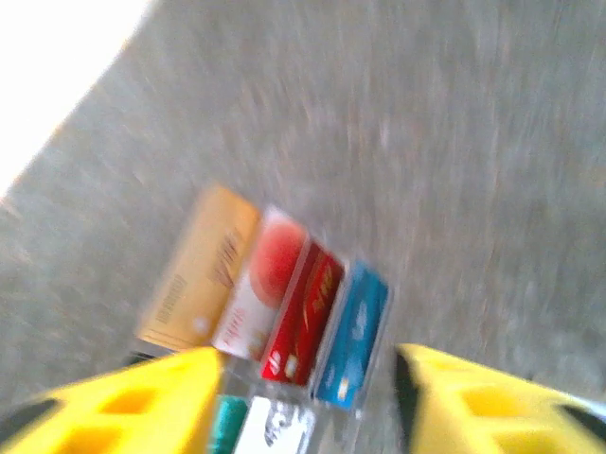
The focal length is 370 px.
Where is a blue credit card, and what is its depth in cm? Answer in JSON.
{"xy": [346, 368], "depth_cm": 23.4}
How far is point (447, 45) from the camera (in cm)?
35.4
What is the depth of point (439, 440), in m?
0.063
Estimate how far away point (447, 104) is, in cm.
32.9
